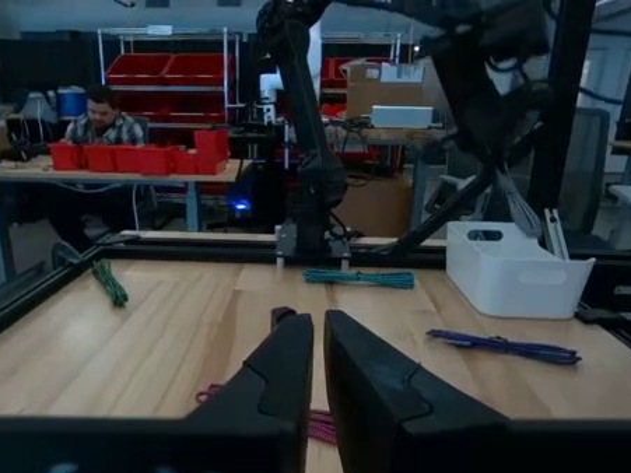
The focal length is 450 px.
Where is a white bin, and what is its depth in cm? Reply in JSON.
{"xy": [518, 281], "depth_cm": 54.2}
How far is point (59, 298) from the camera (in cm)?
62.7
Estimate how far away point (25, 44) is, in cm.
443.6
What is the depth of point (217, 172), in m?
2.28
